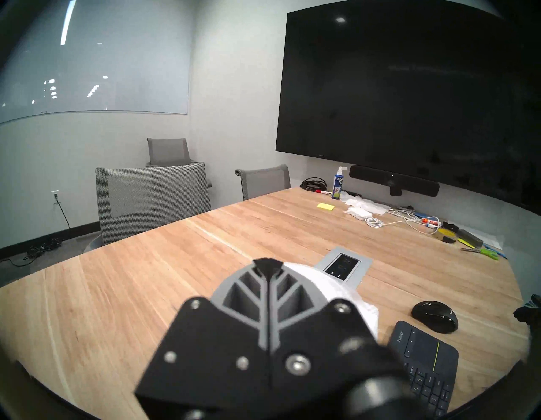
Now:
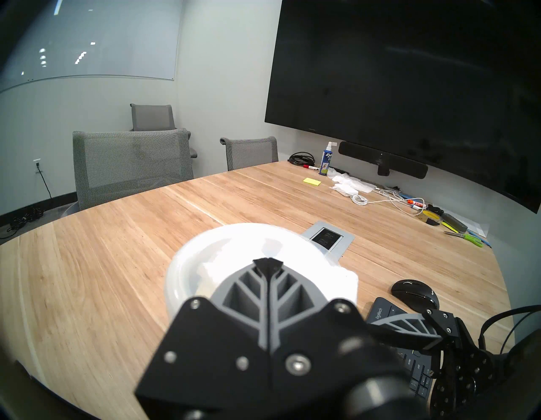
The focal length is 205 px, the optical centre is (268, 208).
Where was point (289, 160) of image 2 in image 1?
[301, 186]
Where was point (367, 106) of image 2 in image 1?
[374, 130]
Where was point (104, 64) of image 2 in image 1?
[119, 99]
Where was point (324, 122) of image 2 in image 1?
[333, 148]
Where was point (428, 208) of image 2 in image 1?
[443, 226]
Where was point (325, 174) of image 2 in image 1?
[338, 198]
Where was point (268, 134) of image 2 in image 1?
[279, 162]
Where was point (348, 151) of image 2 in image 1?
[359, 174]
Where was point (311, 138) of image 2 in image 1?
[322, 164]
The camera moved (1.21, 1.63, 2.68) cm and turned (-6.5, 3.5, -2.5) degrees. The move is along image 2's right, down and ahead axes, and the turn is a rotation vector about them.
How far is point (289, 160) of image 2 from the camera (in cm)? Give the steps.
In image 1: (301, 186)
Lens distortion: small
Without the rotation = (301, 186) rotated by (6.5, -3.5, 2.5) degrees = (290, 164)
Parallax in y = 164 - 160 = 4 px, too small to triangulate
Estimated depth ≈ 133.0 cm
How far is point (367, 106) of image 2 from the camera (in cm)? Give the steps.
In image 1: (374, 130)
Lens distortion: too large to triangulate
Estimated depth ≈ 100.1 cm
